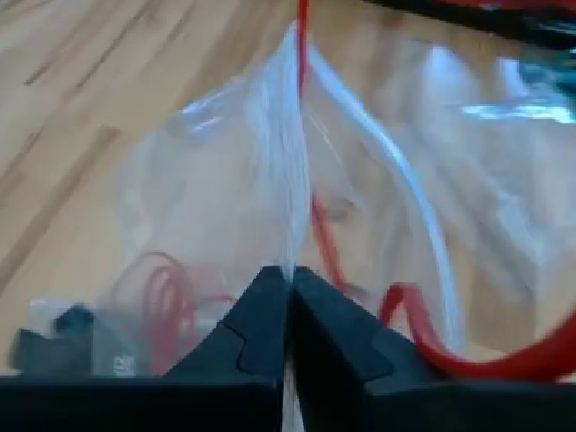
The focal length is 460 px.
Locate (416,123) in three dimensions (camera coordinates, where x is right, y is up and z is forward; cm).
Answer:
(11.2, 8.2, 42.5)

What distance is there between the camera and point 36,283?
0.931ft

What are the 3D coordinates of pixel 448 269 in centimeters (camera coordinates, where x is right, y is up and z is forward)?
(11.2, -3.8, 34.4)

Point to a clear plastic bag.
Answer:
(342, 192)

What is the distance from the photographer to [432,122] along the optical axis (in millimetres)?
428

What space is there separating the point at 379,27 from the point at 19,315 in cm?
43.7

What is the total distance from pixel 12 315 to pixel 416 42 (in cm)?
45.1

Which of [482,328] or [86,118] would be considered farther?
[86,118]

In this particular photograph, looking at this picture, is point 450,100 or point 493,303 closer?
point 493,303

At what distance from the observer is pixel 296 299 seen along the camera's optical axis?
0.09 metres

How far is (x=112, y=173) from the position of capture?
342 millimetres

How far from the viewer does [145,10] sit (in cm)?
45.8

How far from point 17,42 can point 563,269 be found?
49.7 centimetres

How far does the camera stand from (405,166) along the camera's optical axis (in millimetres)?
392

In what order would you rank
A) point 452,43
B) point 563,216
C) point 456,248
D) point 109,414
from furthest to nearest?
point 452,43
point 563,216
point 456,248
point 109,414

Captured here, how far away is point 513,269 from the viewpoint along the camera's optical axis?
0.35 m

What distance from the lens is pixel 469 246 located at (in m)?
0.36

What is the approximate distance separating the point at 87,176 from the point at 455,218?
28.2 centimetres
